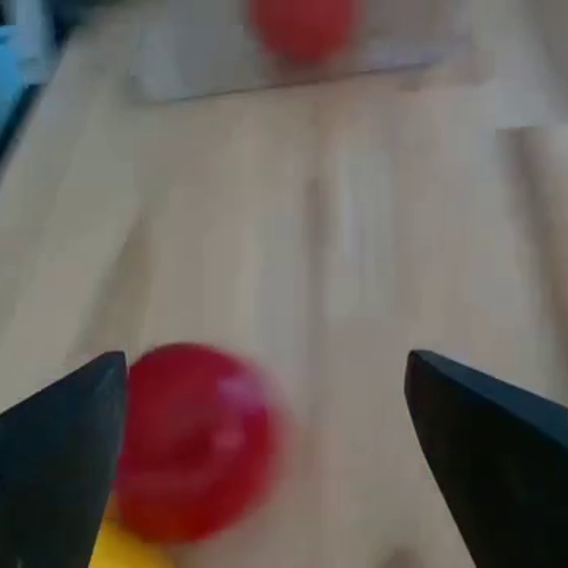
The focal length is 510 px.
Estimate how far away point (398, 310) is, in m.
0.23
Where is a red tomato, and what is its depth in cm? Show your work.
Location: (303, 26)
Edges: (257, 31), (352, 31)
Apparent size = 352 - 257 = 95 px
True size ~ 5.7 cm
Depth = focal length * true size / apparent size = 510 * 5.7 / 95 = 30.6 cm
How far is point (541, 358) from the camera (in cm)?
19.9
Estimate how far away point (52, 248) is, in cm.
29.8
